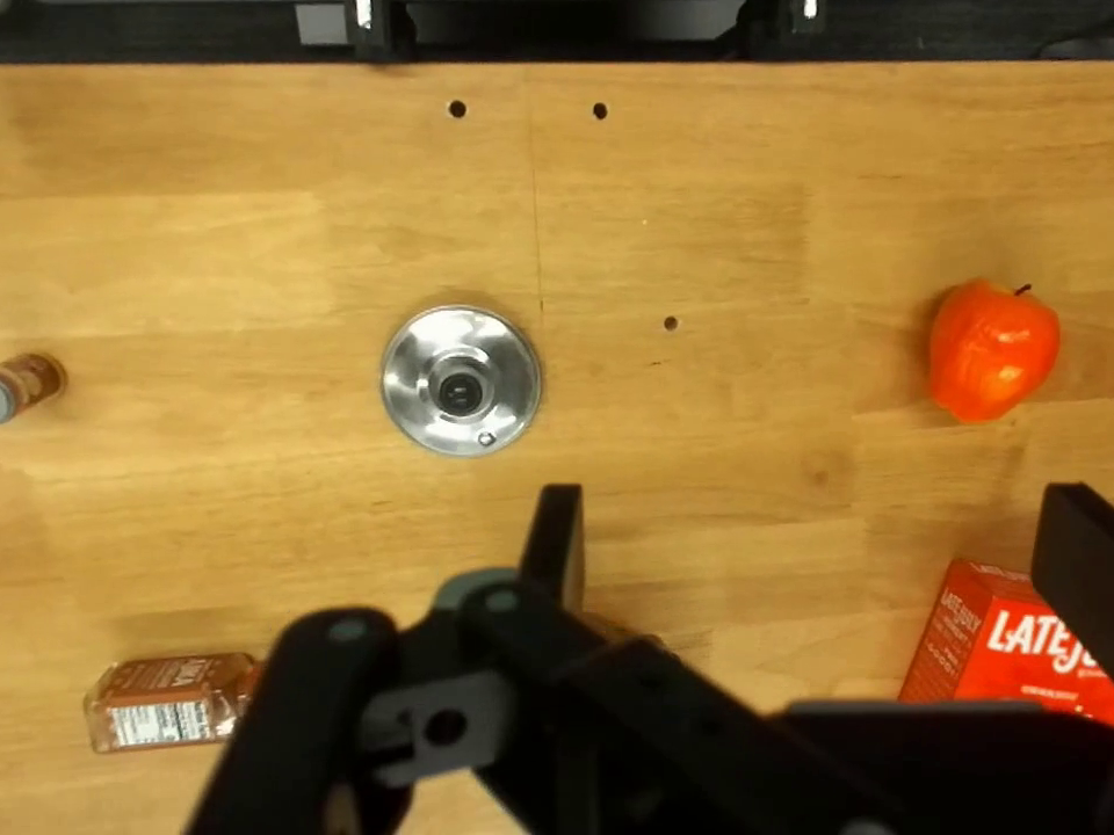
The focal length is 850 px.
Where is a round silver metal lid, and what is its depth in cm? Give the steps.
Pixel: (462, 378)
Opposite edges: (382, 381), (540, 381)
Size in the image = 540 - 382 = 158 px
True size ~ 9.2 cm
Depth = focal length * true size / size in the image = 850 * 9.2 / 158 = 49.5 cm
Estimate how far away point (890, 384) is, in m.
0.563
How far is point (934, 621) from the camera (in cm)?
61.4
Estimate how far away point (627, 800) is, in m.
0.099
